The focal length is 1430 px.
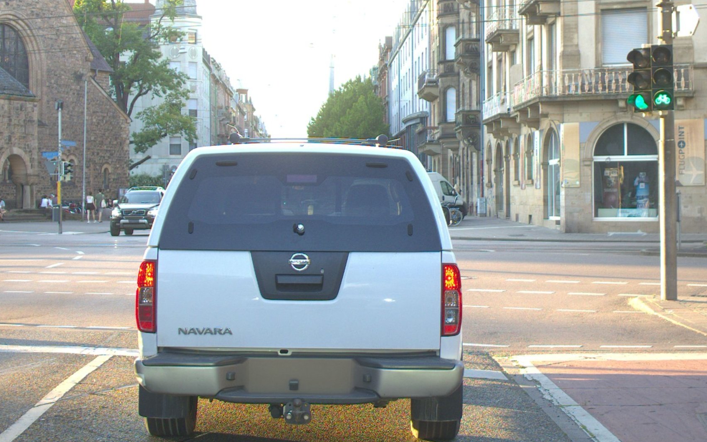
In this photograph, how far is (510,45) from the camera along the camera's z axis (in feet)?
207

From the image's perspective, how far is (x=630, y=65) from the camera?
161ft

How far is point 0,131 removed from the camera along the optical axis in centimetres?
7500

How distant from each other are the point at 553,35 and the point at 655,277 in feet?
107

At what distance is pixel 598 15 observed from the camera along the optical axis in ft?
161

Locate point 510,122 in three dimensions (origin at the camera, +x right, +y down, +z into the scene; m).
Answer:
(6.83, -4.26, 62.11)

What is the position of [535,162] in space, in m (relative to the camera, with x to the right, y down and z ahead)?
(7.45, -2.37, 58.49)

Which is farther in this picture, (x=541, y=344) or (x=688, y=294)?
(x=688, y=294)

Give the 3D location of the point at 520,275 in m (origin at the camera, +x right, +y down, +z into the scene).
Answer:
(2.68, 0.87, 22.88)

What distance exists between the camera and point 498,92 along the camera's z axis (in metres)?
71.8

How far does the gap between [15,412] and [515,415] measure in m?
3.34

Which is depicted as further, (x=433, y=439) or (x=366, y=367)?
(x=433, y=439)

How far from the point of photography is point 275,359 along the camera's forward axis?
24.2 feet

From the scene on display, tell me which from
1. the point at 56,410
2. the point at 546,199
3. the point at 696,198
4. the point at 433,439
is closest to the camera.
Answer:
the point at 433,439

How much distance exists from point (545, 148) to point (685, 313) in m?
41.8

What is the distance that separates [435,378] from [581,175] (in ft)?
140

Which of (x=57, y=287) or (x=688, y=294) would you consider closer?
(x=688, y=294)

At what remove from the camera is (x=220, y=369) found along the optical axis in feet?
24.0

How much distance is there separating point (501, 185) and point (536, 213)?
11.0 meters

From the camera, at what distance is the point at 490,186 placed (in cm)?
7588

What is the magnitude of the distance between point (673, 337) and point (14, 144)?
216 ft

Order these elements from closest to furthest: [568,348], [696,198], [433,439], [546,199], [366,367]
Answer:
[366,367]
[433,439]
[568,348]
[696,198]
[546,199]

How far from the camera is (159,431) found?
318 inches
